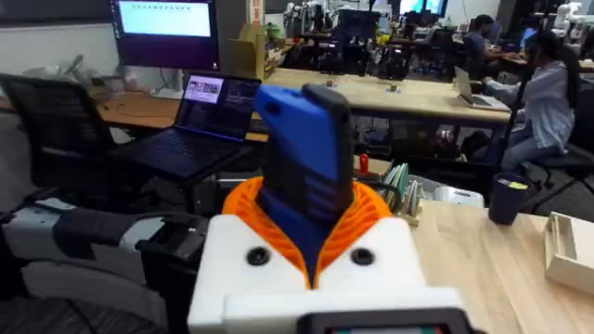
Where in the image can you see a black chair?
[56, 121]

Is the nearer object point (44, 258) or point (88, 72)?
point (44, 258)

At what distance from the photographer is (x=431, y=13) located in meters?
5.240

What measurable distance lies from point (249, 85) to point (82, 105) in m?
0.772

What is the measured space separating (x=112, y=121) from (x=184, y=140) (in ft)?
2.228

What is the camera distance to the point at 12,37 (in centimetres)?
177.0

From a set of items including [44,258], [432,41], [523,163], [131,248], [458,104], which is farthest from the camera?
[432,41]

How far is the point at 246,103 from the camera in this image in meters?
1.051

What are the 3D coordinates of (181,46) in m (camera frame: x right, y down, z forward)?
(-0.645, -0.621, 1.827)

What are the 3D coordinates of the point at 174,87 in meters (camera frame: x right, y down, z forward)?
(-0.764, -0.447, 2.039)

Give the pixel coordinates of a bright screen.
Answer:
(168, 23)

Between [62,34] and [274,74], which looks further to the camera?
[274,74]

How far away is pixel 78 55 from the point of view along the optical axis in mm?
2119

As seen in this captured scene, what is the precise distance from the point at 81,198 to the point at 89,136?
15.01 inches

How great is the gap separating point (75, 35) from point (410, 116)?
2165mm

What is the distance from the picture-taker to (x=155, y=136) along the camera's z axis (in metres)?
1.072

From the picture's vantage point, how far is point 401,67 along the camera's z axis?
2920 mm

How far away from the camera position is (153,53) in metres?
1.863

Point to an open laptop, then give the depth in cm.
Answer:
[200,125], 111.3 cm

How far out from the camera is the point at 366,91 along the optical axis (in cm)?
251.4
